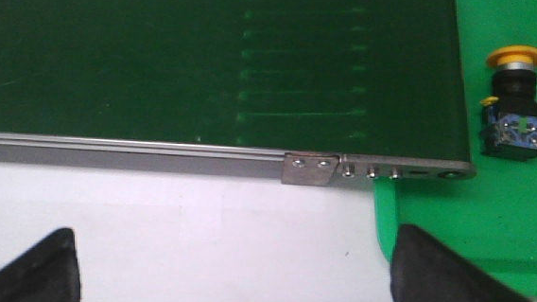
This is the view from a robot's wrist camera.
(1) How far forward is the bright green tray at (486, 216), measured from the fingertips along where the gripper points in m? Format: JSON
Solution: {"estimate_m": 0.199}
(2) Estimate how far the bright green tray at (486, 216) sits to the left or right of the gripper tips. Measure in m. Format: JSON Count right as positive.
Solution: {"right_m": 0.176}
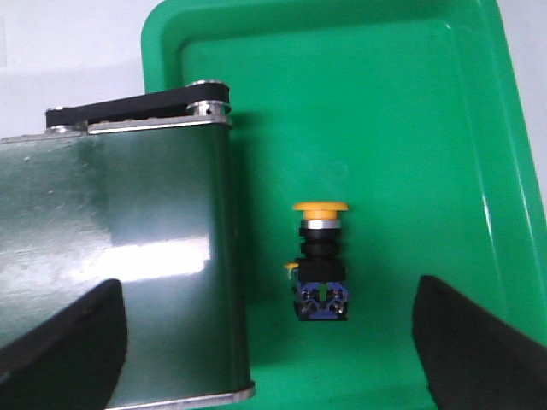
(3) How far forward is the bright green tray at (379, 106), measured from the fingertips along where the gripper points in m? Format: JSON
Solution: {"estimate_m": 0.236}
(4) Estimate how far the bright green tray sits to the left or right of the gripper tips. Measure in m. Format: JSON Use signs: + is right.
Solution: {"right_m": 0.080}
